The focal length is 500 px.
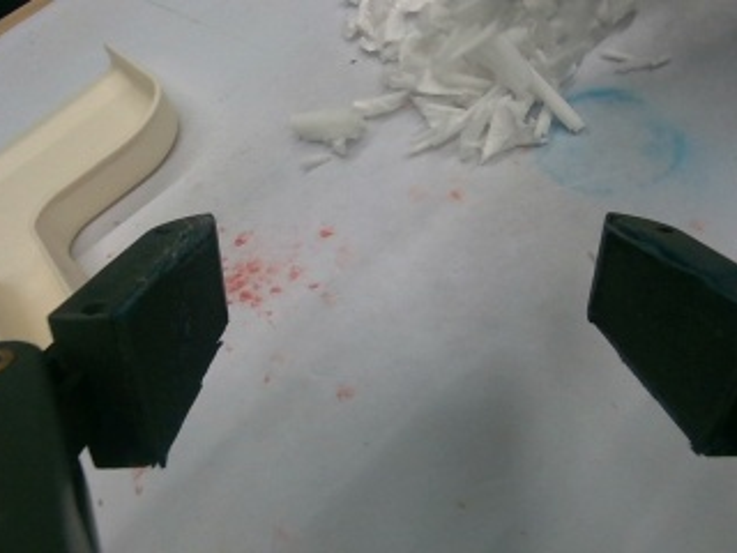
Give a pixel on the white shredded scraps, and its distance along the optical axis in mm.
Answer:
(482, 70), 195 mm

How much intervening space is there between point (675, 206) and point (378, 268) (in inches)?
3.55

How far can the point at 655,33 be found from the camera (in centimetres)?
18.3

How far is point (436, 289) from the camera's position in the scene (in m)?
0.150

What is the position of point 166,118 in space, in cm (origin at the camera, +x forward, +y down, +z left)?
(21.6, -6.8, 8.6)

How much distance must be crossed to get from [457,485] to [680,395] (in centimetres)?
6.0

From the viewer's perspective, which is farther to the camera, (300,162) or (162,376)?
(300,162)

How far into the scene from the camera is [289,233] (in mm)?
177

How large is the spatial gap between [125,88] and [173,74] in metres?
0.025

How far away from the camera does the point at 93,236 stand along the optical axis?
20.4cm

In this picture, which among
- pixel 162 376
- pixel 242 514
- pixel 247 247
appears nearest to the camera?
pixel 162 376

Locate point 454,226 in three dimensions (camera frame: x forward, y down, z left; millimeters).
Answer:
(160, -16, -28)

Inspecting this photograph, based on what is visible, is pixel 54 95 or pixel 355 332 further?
pixel 54 95

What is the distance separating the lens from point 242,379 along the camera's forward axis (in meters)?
0.150

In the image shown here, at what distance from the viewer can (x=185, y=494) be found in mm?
136

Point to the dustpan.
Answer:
[33,197]

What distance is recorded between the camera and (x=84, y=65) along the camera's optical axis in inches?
11.46

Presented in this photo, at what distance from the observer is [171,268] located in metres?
0.083

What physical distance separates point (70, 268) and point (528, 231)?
0.519 ft
